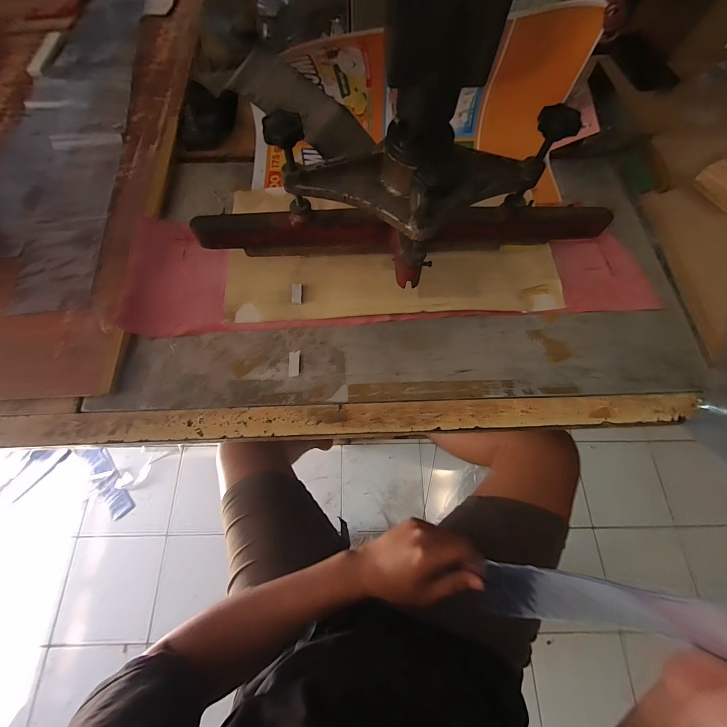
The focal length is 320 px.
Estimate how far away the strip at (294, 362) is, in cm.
38.3
